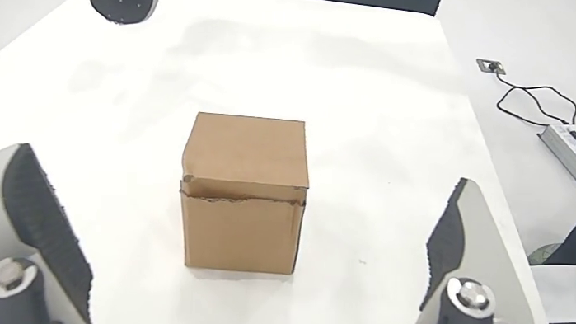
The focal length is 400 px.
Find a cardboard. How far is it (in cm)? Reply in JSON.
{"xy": [245, 181], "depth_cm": 22.5}
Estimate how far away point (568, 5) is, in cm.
269.6
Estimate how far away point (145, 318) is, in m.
0.26
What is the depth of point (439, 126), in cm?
42.4
